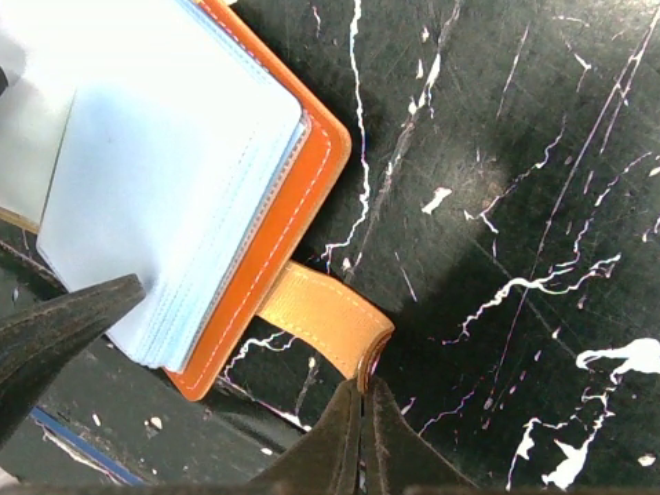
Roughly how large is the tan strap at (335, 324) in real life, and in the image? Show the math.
Real span ≈ 3.6 cm
Endpoints: (275, 281), (378, 355)
Span in the image = √((378 − 275)² + (355 − 281)²) = 127 px
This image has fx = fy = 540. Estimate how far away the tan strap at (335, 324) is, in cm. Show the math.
Distance from the camera = focal length × real span ÷ span in the image = 540 × 3.6 ÷ 127 = 15.3 cm
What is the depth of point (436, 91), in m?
0.125
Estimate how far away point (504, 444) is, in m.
0.155
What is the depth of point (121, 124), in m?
0.146
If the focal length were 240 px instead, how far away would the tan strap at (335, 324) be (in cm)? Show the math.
Distance from the camera = focal length × real span ÷ span in the image = 240 × 3.6 ÷ 127 = 6.8 cm
